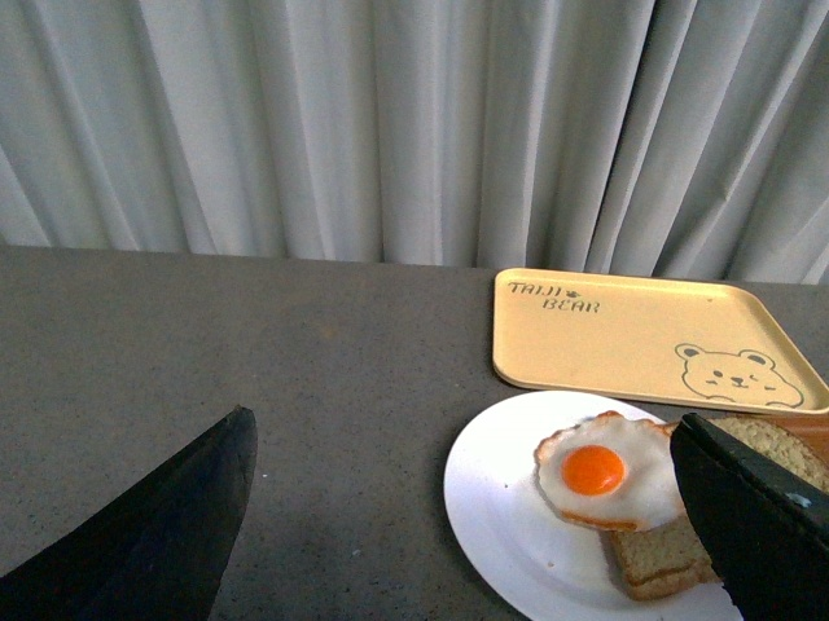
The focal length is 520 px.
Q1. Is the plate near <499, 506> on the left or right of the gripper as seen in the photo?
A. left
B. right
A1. B

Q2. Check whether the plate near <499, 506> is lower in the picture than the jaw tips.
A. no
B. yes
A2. B

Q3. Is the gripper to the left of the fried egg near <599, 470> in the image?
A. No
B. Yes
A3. B

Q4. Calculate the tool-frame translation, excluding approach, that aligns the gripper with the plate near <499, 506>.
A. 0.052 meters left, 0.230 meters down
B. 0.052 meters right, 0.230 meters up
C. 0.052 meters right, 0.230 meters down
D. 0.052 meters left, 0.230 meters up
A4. C

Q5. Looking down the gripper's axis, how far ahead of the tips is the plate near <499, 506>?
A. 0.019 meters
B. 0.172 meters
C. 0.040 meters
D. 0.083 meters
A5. B

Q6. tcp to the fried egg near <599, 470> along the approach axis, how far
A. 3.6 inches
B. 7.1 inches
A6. B

